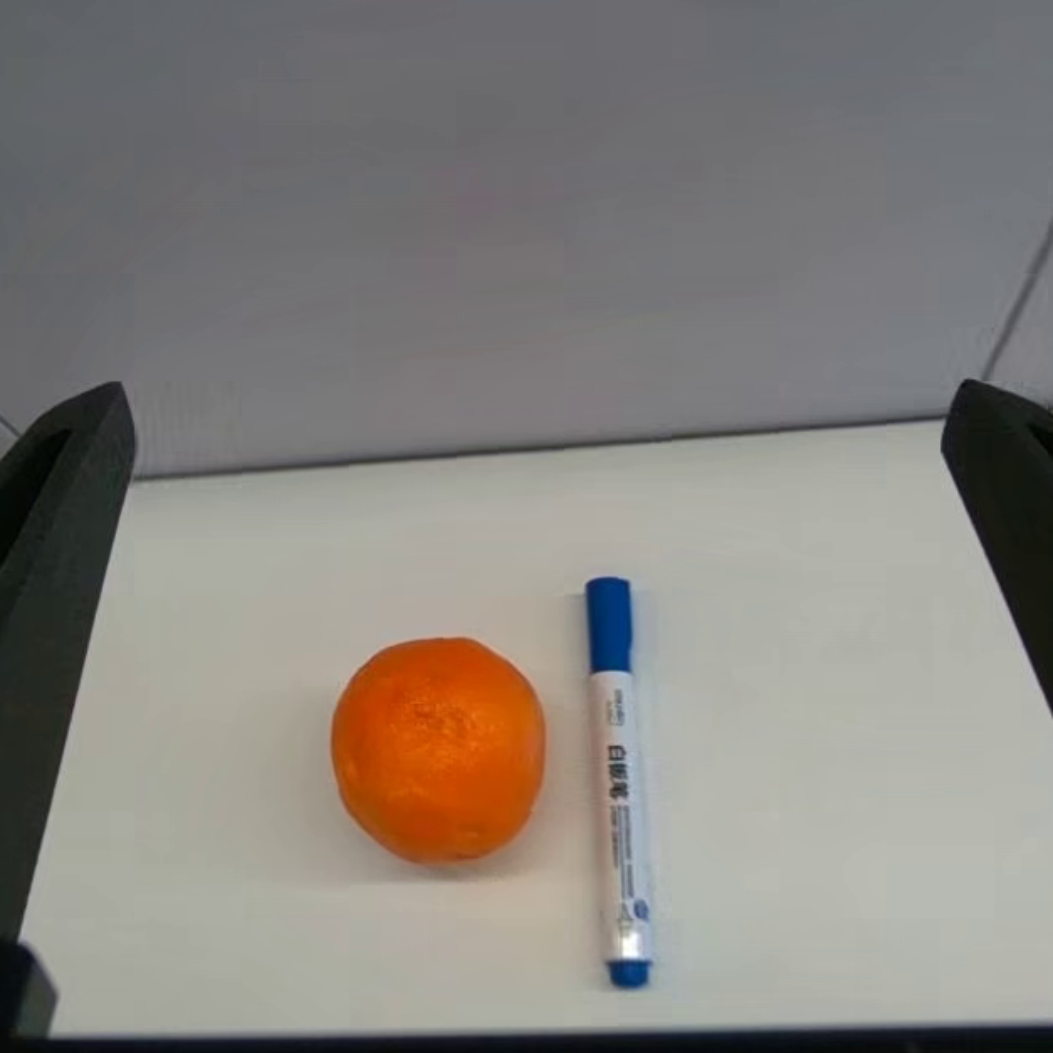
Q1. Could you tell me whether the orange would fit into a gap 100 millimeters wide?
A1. yes

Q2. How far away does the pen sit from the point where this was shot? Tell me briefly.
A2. From the viewpoint of this photo, the pen is 379 millimeters away.

